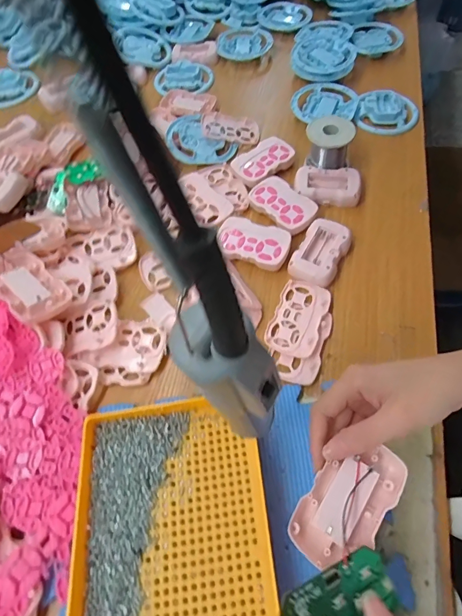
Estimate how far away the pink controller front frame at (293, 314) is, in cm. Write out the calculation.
Edge pixels: (310, 285), (285, 355)
Physical size ≈ 8.2 cm
Size in the image = √((310 − 285)² + (355 − 285)²) = 74 px
Focal length ≈ 380 px
Depth = focal length × physical size ÷ size in the image = 380 × 8.2 ÷ 74 = 42.1 cm
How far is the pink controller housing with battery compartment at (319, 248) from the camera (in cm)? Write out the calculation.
Edge pixels: (336, 222), (305, 282)
Physical size ≈ 8.1 cm
Size in the image = √((336 − 305)² + (282 − 222)²) = 68 px
Depth = focal length × physical size ÷ size in the image = 380 × 8.1 ÷ 68 = 45.3 cm
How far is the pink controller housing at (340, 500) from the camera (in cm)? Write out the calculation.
Edge pixels: (387, 447), (311, 563)
Physical size ≈ 9.6 cm
Size in the image = √((387 − 311)² + (563 − 447)²) = 139 px
Depth = focal length × physical size ÷ size in the image = 380 × 9.6 ÷ 139 = 26.2 cm
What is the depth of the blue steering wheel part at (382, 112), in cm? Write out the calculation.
Edge pixels: (354, 114), (419, 114)
Physical size ≈ 9.9 cm
Size in the image = 419 − 354 = 65 px
Depth = focal length × physical size ÷ size in the image = 380 × 9.9 ÷ 65 = 57.9 cm
